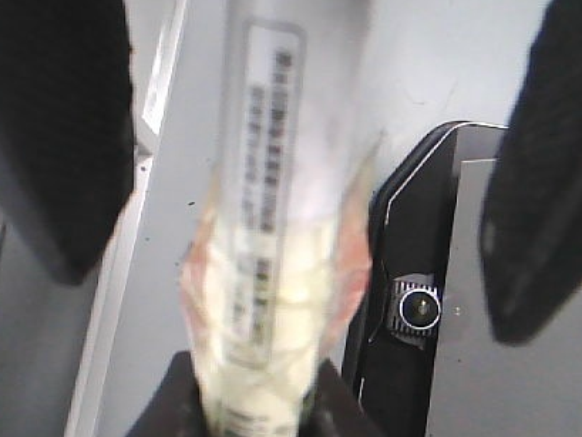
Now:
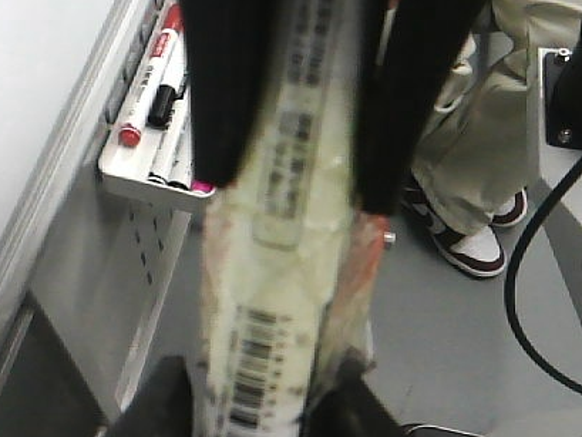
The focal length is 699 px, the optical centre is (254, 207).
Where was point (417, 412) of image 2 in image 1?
[459, 108]
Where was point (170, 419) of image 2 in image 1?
on the gripper
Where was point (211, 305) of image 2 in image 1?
moved
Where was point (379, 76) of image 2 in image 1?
moved
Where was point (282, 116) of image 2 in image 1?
moved
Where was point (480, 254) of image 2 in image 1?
out of view
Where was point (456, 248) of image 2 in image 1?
out of view
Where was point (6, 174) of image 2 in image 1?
out of view
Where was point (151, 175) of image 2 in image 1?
out of view
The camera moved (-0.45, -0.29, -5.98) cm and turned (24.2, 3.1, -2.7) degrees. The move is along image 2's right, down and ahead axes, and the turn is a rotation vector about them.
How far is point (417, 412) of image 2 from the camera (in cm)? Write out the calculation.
Same point in image 1: (459, 108)
Lens distortion: small
Without the rotation = (459, 108) rotated by (-24.2, -3.1, 2.7) degrees = (421, 418)
Parallax in y = 418 - 412 = 6 px, too small to triangulate
Depth by eye: about 112.1 cm
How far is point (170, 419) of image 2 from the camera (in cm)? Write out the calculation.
Same point in image 1: it moves with the camera, so can't triangulate
Depth by eye: about 9.1 cm
